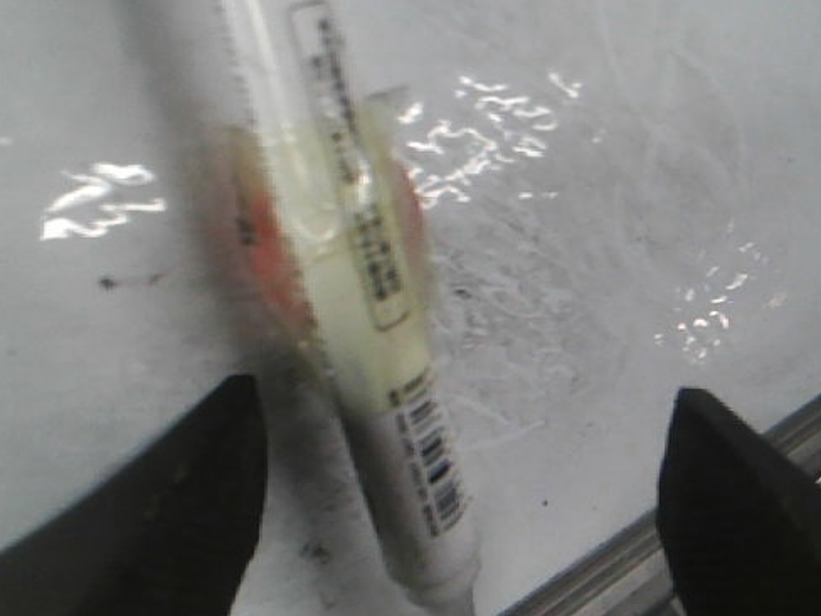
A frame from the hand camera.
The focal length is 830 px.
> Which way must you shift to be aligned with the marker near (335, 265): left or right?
Left, that's it.
